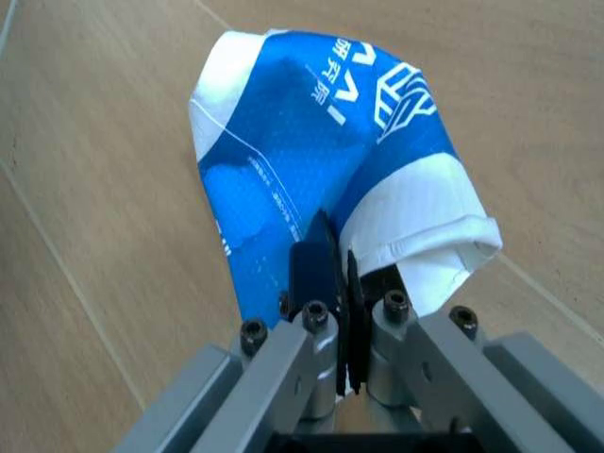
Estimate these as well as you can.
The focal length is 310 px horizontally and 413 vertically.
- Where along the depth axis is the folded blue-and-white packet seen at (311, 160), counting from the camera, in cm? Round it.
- 14 centimeters
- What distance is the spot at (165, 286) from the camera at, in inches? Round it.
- 6 inches
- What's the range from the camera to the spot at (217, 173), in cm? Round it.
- 16 centimeters
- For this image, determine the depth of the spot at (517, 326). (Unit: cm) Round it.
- 14 centimeters
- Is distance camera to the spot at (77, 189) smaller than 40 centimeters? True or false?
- True
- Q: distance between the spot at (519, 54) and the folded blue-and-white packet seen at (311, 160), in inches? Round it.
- 5 inches
